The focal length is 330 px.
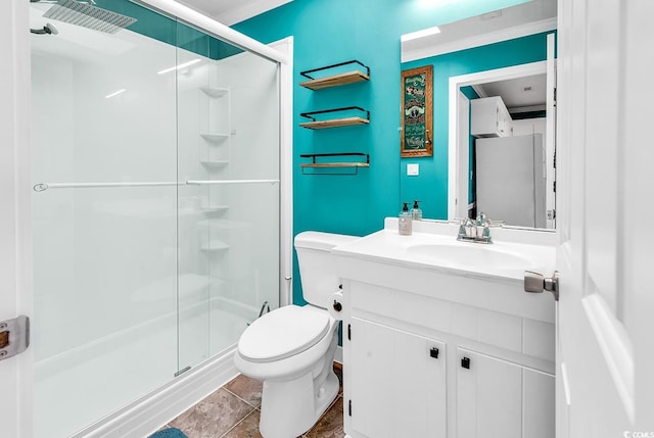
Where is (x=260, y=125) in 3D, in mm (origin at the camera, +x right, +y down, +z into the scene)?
(-452, -634, 2195)

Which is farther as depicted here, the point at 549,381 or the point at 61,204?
the point at 61,204

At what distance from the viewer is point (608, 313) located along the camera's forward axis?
28 centimetres

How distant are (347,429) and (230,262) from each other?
121cm

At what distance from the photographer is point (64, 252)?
1566 mm

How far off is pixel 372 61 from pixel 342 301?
1.34 meters

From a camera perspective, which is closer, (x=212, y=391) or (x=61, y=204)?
(x=61, y=204)

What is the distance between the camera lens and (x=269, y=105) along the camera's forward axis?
87.7 inches

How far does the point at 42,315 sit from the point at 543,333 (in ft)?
6.49

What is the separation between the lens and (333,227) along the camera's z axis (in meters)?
2.05

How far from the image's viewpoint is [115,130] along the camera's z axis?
1665 mm

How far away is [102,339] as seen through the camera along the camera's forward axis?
1.67m

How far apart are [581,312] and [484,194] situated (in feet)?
4.05

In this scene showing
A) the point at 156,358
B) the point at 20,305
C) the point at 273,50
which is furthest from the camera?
the point at 273,50

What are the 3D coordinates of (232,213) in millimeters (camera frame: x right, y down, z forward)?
(-620, -33, 2133)

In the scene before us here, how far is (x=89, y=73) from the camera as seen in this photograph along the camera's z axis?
1555mm

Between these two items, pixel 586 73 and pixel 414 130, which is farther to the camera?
pixel 414 130

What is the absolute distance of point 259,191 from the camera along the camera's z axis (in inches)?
86.9

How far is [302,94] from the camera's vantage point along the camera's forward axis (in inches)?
84.5

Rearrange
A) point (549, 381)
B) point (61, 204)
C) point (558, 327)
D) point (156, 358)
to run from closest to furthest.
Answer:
point (558, 327) → point (549, 381) → point (61, 204) → point (156, 358)

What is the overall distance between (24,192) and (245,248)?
66.1 inches

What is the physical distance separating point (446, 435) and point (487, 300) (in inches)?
21.5

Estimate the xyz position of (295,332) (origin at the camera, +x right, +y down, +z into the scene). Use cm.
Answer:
(-15, 55, 158)
